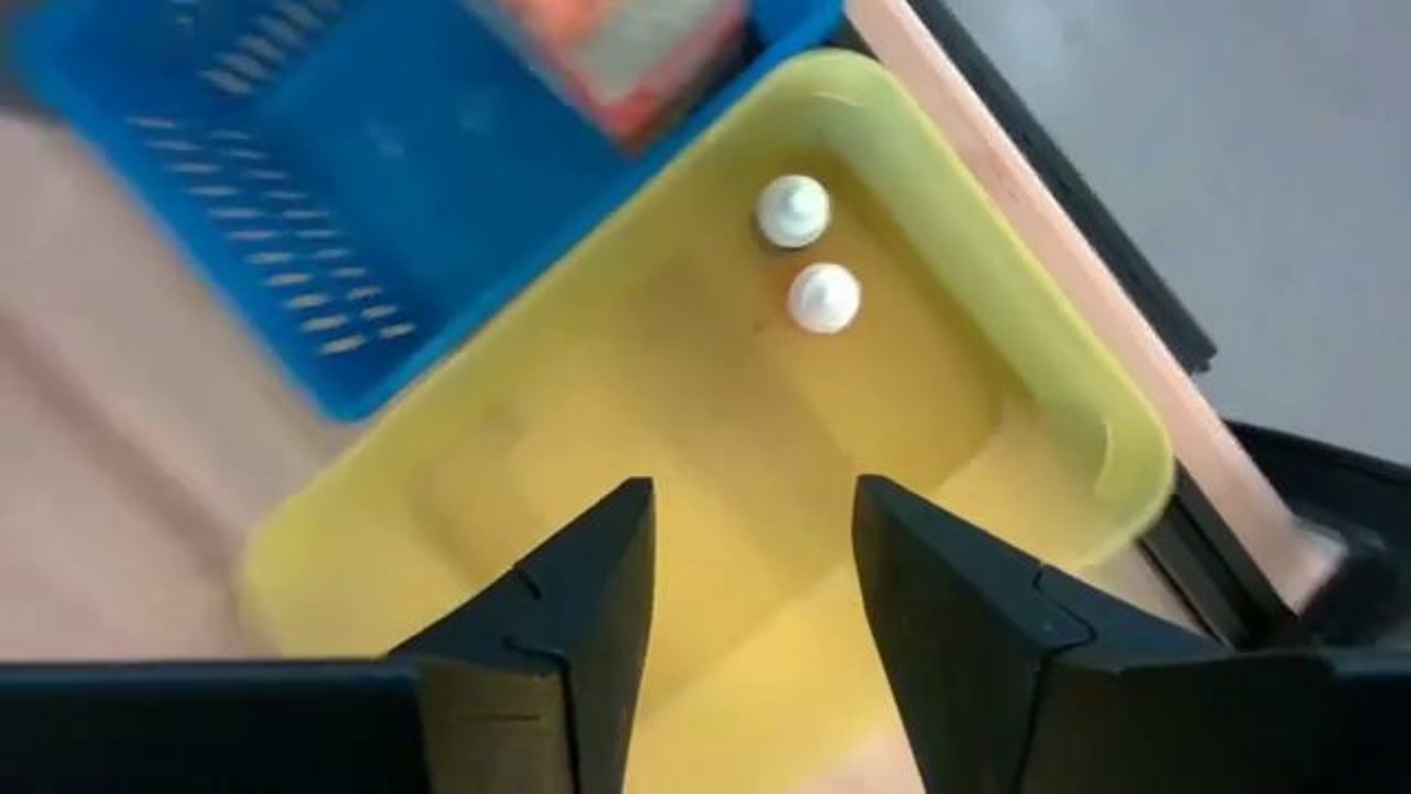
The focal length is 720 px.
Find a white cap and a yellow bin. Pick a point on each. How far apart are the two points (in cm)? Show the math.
White cap: pixel (825, 290), depth ≈ 17.7 cm
Yellow bin: pixel (644, 371), depth ≈ 22.0 cm
Difference in the image plane ≈ 5.1 cm
Depth difference = 22.0 - 17.7 = 4.3 cm
Total distance = √(difference in the image plane² + depth difference²) = √(5.1² + 4.3²) = 6.7 cm
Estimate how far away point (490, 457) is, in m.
0.225
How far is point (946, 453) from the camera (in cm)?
22.0
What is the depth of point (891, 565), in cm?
9.0
